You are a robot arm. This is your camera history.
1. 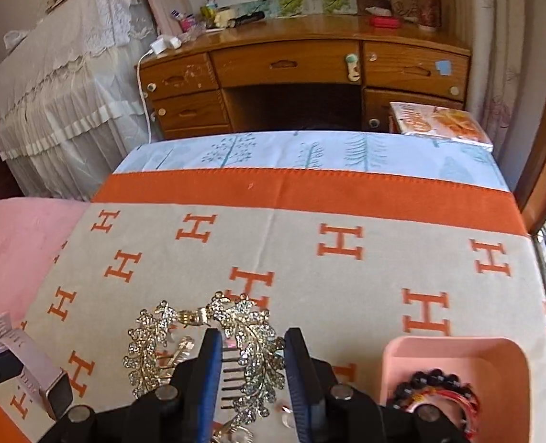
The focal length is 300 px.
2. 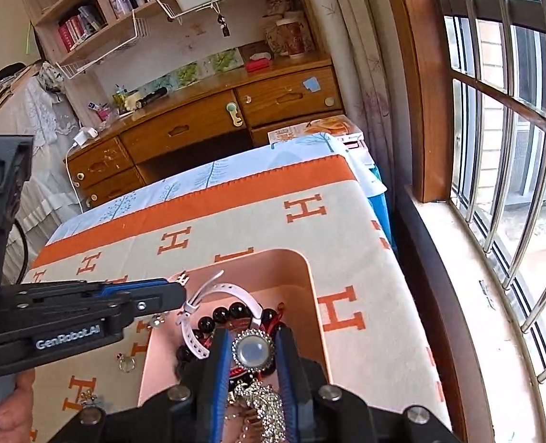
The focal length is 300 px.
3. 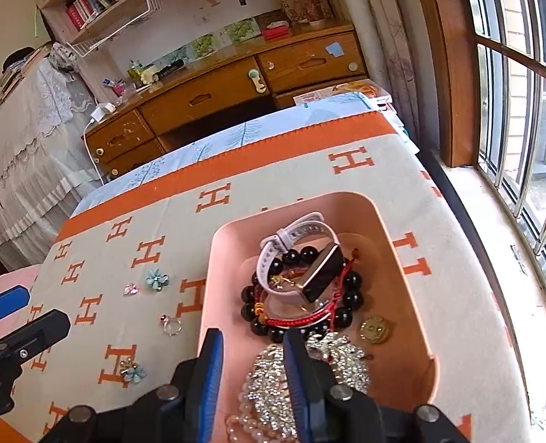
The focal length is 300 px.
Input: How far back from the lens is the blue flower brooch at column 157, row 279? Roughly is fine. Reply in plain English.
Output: That's 27 cm.
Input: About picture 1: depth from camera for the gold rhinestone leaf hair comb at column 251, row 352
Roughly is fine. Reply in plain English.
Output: I'd say 12 cm.
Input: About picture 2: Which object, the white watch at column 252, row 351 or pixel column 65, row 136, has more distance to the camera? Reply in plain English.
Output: I think pixel column 65, row 136.
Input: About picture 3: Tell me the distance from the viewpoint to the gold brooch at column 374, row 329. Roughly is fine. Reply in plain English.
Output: Depth: 17 cm.
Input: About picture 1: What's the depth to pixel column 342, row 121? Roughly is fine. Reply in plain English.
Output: 99 cm or so.
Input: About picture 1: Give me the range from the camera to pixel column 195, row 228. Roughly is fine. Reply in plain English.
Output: The depth is 35 cm.
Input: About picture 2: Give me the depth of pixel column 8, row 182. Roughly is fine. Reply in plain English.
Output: Looks like 9 cm.
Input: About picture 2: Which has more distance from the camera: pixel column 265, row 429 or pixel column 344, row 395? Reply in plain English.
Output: That would be pixel column 265, row 429.
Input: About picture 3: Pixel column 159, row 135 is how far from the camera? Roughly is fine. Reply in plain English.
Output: 108 cm or so.
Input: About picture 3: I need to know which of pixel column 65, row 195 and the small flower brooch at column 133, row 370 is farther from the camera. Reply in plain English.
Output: Pixel column 65, row 195 is the farther one.
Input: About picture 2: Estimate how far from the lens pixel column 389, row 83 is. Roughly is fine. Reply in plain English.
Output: About 81 cm.
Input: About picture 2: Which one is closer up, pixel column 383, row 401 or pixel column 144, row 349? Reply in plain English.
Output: Pixel column 383, row 401 is closer.
